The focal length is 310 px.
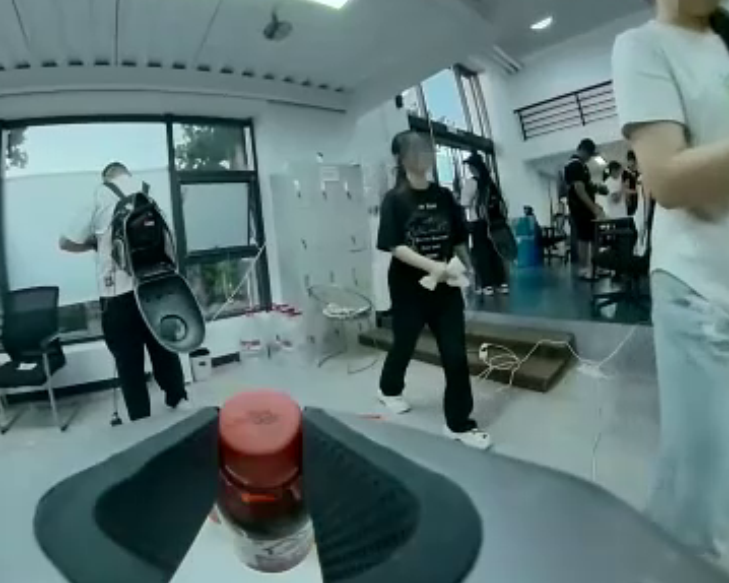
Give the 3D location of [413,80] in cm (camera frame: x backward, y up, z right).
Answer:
(-295.2, 219.6, 64.3)

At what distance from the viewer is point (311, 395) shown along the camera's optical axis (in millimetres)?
2238

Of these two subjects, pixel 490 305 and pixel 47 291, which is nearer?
pixel 47 291

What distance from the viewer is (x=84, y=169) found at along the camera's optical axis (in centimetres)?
195.2

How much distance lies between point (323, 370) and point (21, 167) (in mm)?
3470

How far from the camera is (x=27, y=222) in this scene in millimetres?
1625

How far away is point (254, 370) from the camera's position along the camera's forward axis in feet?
8.674

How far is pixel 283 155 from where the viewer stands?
10.417ft

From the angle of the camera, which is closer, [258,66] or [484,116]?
[258,66]

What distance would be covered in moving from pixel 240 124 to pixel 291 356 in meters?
2.671

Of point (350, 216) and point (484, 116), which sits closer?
point (350, 216)

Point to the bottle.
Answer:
(264,484)

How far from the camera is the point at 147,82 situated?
1957mm

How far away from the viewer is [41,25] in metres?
0.892

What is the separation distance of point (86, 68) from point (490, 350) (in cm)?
431.1

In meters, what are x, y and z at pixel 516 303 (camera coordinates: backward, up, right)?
(-3.434, -0.148, 1.665)

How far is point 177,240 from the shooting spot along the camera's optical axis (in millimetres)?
2653

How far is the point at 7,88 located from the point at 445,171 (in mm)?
6057
